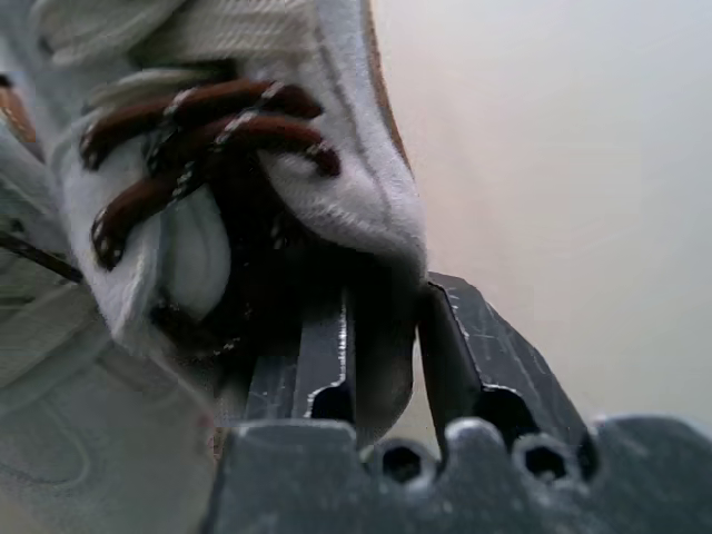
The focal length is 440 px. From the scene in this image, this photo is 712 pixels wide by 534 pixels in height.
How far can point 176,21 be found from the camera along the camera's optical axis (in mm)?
65

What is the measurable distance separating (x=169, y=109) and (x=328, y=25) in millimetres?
28

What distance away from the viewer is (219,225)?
7.1 cm

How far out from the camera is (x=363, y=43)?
7.2cm

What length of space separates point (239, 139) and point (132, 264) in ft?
0.080

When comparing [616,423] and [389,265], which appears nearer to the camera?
[616,423]

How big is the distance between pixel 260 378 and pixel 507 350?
0.122ft

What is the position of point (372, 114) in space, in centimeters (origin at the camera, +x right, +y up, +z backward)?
(0.4, 2.5, -7.3)

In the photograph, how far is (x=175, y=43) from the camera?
6.5 cm

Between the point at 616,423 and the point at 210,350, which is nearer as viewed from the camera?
the point at 616,423

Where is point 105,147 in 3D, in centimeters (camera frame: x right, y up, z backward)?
(-3.6, 1.7, -6.3)

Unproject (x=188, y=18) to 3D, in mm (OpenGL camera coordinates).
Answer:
(-24, 37, -65)

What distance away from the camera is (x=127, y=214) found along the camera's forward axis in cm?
6.3

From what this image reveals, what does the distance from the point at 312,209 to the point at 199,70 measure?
2.7 cm

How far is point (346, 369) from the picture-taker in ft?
0.204

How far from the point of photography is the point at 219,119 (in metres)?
0.064

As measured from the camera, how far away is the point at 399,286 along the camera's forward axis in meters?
0.081

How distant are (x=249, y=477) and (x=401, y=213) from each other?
0.145 feet

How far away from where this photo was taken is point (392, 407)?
0.294ft

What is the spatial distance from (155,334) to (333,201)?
0.115 feet
